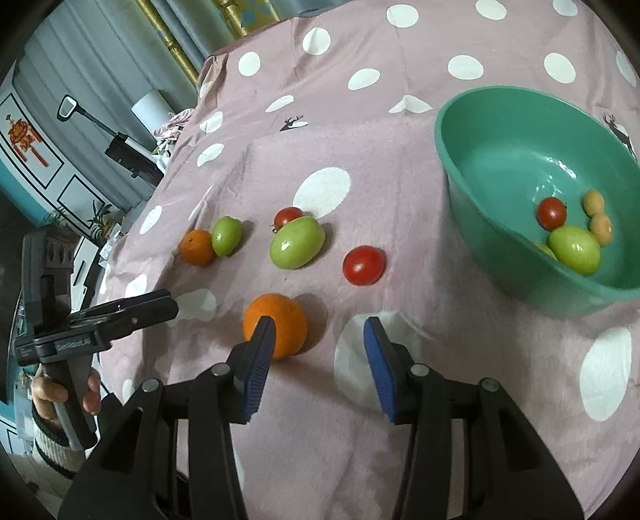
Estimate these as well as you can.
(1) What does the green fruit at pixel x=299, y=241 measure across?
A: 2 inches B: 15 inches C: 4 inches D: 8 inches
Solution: A: 2 inches
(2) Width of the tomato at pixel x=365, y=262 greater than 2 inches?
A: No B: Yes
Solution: A: No
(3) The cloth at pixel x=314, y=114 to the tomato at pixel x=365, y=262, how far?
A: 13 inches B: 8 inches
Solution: A: 13 inches
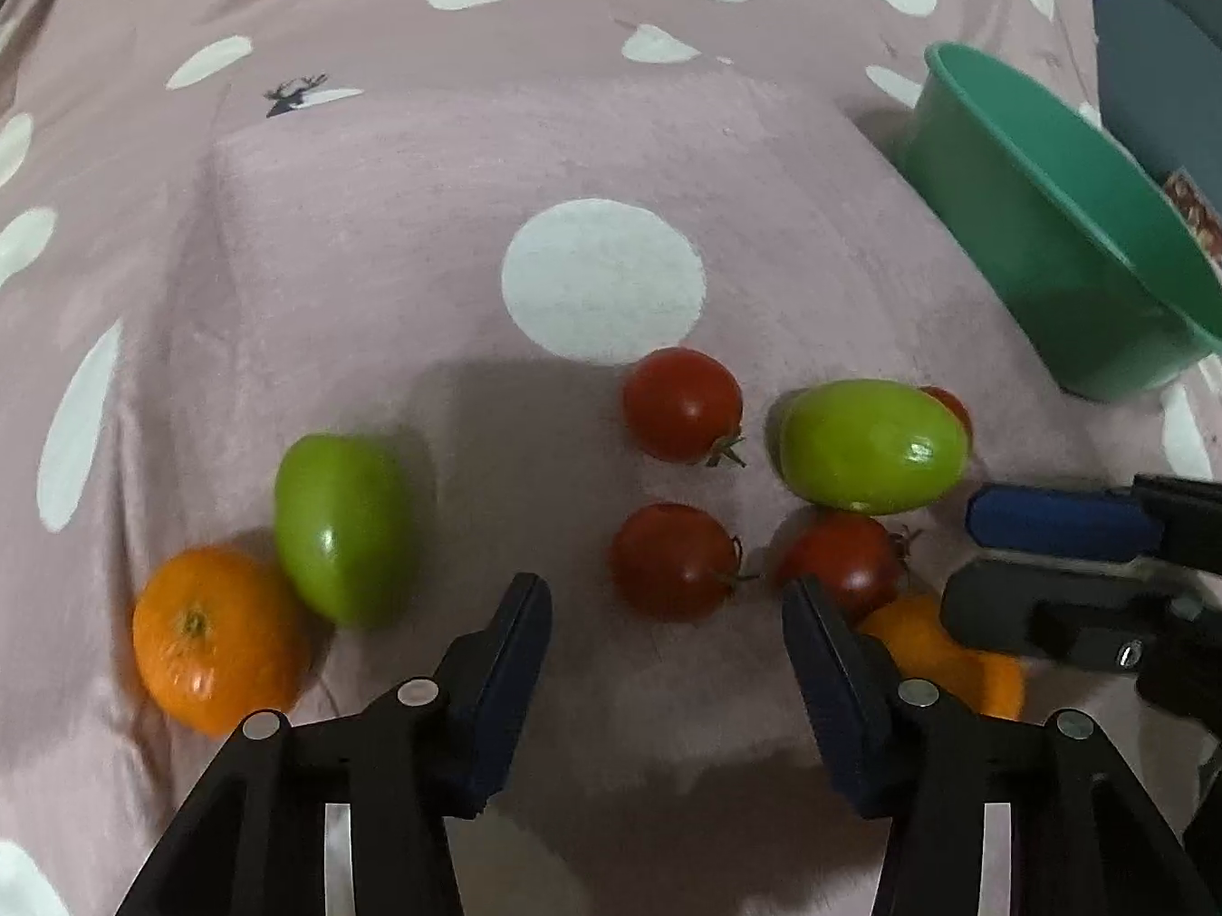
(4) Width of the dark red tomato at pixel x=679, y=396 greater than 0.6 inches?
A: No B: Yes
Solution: B: Yes
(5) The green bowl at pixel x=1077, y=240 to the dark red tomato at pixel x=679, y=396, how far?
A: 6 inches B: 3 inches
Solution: A: 6 inches
